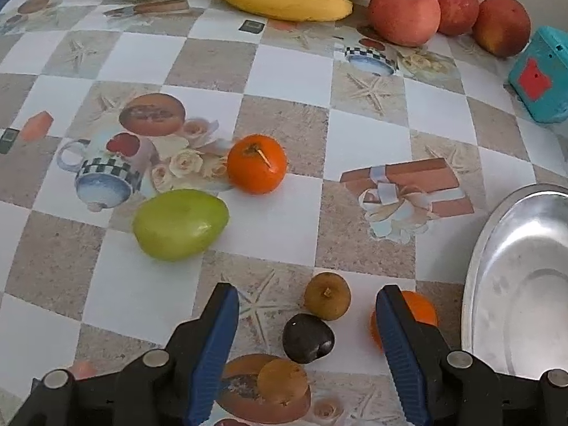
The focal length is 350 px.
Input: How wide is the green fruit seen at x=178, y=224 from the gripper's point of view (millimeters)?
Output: 36 millimeters
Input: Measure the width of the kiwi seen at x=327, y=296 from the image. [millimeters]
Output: 25 millimeters
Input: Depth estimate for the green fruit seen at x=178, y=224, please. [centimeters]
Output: 17.4 centimeters
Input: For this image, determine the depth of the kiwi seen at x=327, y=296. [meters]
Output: 0.179 meters
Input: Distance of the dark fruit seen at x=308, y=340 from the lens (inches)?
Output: 6.7 inches
